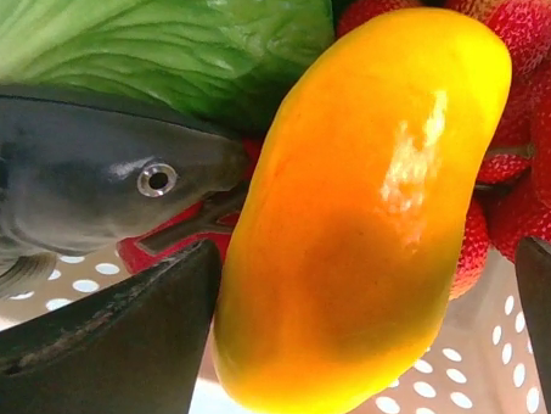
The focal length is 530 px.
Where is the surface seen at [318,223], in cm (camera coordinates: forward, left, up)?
(12.2, -1.0, -0.4)

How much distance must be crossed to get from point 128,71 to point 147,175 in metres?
0.033

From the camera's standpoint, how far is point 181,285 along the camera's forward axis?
0.124 m

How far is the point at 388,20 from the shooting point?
4.91 inches

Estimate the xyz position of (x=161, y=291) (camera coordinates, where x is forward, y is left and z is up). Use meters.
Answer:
(0.113, 0.022, -0.017)

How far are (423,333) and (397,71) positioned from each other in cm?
6.5

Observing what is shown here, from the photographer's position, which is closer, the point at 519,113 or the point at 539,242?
the point at 539,242

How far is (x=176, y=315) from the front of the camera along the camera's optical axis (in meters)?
0.122

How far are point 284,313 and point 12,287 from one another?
0.299 ft

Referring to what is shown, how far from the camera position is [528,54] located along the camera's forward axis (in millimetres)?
141

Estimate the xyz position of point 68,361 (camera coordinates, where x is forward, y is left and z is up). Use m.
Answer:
(0.082, 0.029, -0.022)

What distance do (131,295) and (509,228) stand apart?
0.118m

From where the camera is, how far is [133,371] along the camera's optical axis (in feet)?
0.335

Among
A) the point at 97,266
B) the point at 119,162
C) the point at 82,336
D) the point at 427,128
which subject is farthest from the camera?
the point at 97,266

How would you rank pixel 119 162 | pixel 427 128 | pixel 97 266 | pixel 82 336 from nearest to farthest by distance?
pixel 82 336
pixel 427 128
pixel 119 162
pixel 97 266

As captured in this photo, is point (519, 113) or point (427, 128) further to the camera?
point (519, 113)

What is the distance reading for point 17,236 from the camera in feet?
0.505

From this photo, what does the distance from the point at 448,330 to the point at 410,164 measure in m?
0.145

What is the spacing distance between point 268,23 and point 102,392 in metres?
0.108

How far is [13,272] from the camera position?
6.58 inches

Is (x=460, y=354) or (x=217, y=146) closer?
(x=217, y=146)

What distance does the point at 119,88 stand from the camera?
0.157m

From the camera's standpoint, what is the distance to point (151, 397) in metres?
0.109
